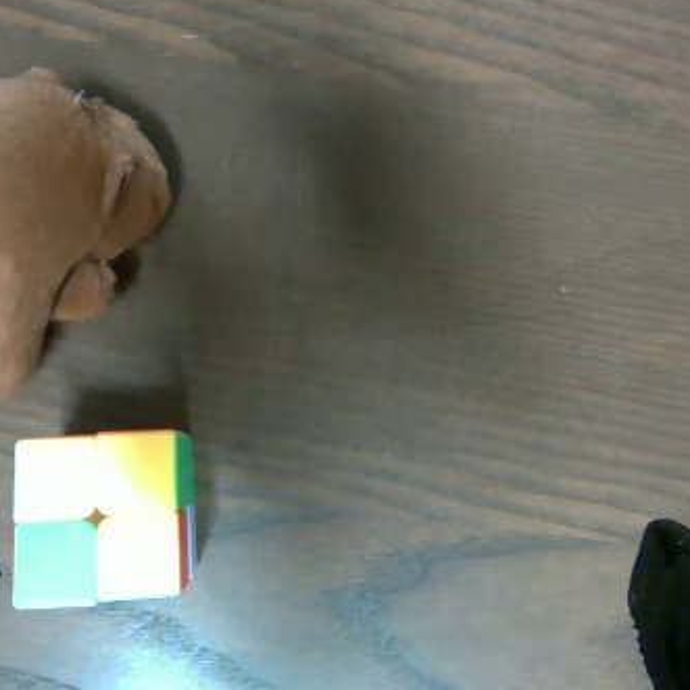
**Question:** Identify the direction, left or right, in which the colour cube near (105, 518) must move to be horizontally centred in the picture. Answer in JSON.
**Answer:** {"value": "right"}

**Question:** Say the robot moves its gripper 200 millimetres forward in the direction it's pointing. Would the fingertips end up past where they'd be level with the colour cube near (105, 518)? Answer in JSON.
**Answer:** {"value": true}

